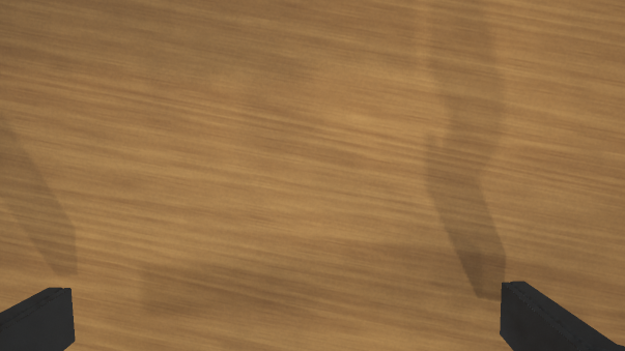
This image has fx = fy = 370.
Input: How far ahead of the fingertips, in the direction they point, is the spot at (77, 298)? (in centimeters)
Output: 1.3 cm from the fingertips.
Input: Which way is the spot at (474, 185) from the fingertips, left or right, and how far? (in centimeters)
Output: Should be 4.9 cm to the right.
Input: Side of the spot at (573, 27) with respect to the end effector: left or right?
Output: Right!
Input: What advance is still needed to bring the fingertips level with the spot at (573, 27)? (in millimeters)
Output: It's 5 mm.
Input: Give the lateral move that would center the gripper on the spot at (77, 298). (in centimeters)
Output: My estimate is 6.2 cm to the left.
